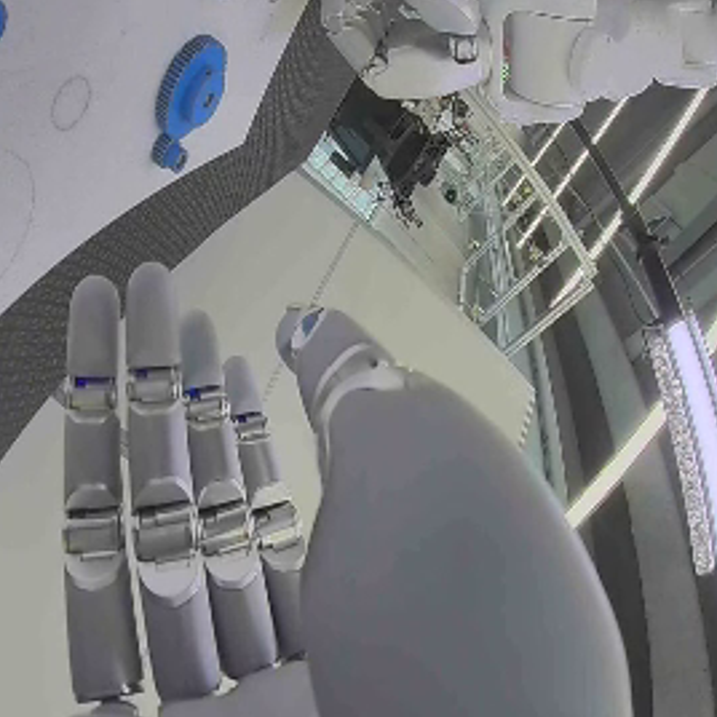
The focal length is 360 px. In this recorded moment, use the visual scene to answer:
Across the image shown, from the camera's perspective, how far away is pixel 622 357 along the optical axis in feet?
6.778

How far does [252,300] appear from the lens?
3.169 feet

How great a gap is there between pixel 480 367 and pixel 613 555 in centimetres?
130.8

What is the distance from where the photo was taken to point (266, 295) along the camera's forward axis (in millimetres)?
984

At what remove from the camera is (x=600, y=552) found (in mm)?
1661

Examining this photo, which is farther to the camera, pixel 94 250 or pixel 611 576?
pixel 611 576

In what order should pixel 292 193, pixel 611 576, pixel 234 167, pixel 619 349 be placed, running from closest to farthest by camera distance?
pixel 234 167 → pixel 292 193 → pixel 611 576 → pixel 619 349

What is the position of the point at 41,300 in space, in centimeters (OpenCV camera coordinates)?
(-19.9, -3.9, 17.9)

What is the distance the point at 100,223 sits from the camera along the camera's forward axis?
8.12 inches

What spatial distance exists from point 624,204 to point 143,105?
79.5 cm

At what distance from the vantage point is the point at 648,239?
58.2 cm

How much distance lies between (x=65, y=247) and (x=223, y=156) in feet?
0.719

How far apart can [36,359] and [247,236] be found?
84.8cm

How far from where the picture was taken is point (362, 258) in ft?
3.751

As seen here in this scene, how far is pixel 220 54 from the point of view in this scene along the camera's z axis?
0.214 metres

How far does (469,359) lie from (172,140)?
1161 millimetres

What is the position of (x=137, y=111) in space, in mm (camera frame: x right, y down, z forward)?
(-130, -127, 182)

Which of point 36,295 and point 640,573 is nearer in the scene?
point 36,295

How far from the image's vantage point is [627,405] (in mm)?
1908

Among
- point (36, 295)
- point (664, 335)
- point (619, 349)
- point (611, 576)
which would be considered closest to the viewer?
point (36, 295)

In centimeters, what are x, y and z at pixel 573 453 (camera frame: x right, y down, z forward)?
(138.3, 43.8, 205.1)

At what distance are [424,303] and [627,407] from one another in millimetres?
1642

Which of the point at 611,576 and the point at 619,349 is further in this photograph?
the point at 619,349
